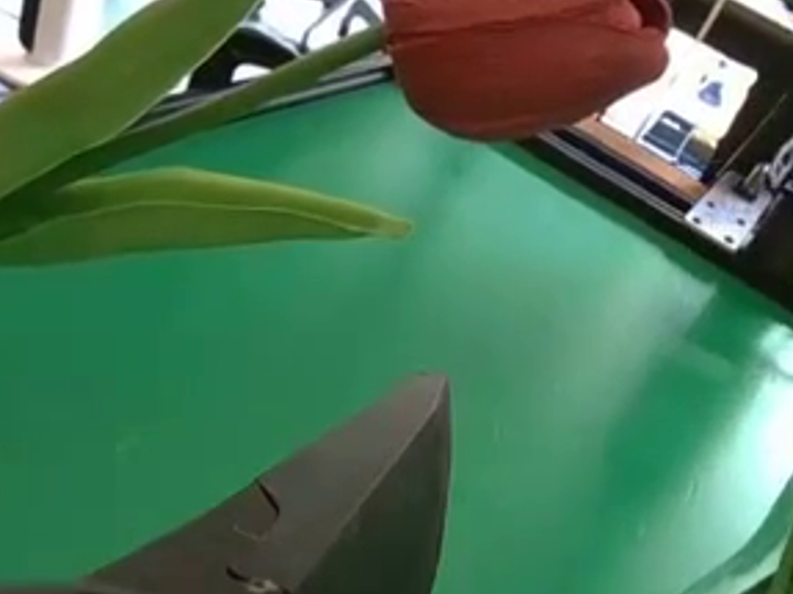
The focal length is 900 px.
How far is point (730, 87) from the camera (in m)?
1.03
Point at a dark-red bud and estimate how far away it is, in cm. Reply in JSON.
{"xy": [515, 20], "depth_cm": 12.8}
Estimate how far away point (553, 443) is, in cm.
46.9
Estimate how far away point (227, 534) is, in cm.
6.7
